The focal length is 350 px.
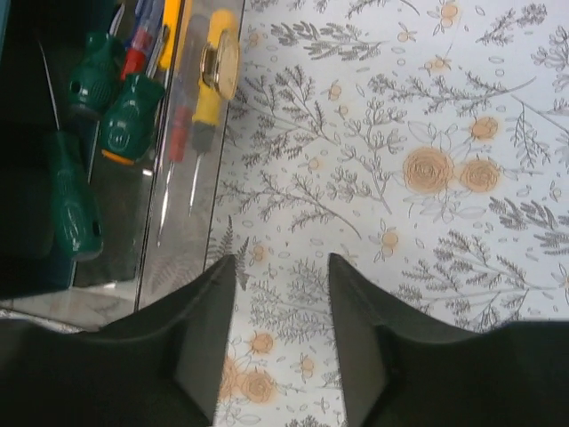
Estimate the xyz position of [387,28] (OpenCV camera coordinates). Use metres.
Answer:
(0.091, -0.168, 0.309)

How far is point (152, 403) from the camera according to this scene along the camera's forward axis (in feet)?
0.206

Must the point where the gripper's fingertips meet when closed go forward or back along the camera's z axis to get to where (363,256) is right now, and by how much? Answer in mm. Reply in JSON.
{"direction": "forward", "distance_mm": 151}

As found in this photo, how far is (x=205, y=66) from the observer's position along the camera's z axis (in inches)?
8.12

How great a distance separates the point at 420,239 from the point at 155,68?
24.3 centimetres

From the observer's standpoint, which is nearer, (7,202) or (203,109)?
(203,109)

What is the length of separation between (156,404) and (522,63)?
0.346 m

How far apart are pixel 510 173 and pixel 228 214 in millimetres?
244

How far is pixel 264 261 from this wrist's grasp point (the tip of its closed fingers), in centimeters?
17.4

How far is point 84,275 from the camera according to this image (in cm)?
27.6

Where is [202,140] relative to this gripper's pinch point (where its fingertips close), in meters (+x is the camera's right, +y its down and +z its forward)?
(-0.056, -0.073, 0.093)

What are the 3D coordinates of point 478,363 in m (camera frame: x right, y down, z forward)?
(0.023, 0.017, 0.040)

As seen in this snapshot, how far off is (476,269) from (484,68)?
16.6 cm

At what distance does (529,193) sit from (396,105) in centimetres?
12.8

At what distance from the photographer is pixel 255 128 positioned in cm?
33.2

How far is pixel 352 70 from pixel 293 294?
208 millimetres

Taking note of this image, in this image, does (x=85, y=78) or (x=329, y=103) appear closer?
(x=85, y=78)

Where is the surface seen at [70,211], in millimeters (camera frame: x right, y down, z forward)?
(-150, -4, 243)

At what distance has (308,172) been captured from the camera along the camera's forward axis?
1.040 feet

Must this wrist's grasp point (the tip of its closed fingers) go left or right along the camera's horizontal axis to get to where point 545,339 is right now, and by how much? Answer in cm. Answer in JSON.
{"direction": "right", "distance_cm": 2.6}

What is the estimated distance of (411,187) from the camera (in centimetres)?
29.5

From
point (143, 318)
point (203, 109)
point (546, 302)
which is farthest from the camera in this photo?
point (546, 302)

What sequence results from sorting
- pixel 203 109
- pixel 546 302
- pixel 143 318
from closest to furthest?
1. pixel 143 318
2. pixel 203 109
3. pixel 546 302

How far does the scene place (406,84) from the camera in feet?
0.989

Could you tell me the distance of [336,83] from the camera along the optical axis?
316mm

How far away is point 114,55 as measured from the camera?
9.72 inches

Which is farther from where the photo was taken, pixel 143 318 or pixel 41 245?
pixel 41 245
